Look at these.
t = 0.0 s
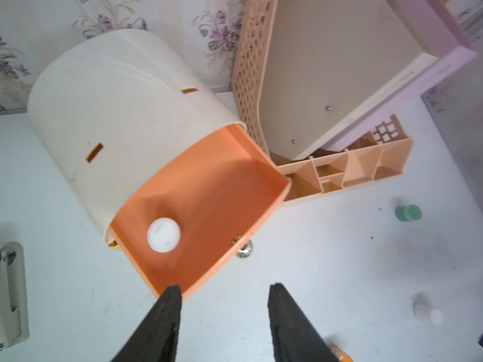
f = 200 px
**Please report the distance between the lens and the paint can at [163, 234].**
about 203 mm

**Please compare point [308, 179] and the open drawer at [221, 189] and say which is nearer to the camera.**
the open drawer at [221, 189]

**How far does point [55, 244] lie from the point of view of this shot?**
about 354 mm

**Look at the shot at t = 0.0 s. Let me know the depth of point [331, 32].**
about 281 mm

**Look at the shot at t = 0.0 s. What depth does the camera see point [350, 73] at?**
about 270 mm

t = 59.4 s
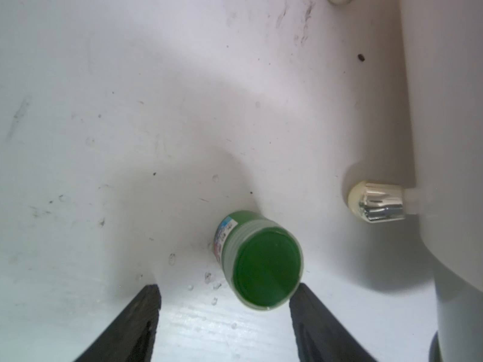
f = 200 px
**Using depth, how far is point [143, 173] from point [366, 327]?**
about 178 mm

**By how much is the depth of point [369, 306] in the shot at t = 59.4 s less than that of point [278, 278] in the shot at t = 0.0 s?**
268 mm

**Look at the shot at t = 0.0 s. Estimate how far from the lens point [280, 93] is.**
about 383 mm

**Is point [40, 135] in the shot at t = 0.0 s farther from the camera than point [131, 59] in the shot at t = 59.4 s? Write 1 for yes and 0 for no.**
1

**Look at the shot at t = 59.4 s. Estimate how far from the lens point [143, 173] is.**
about 94 mm

